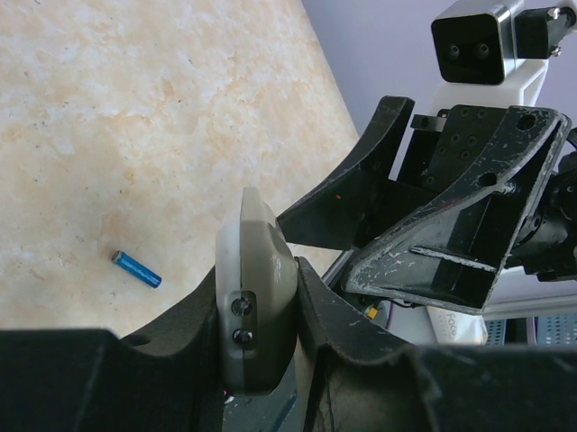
Query: camera to the surface at x=441, y=110 distance pls
Tell me briefly.
Result: The depth is 24.3 cm.
Query: Estimate depth: the surface at x=499, y=303. Tell me briefly.
Result: 81.2 cm or so.
Query: Could you estimate how far the surface at x=307, y=237 is from the camera? Tell me briefly.
Result: Its depth is about 22.5 cm.
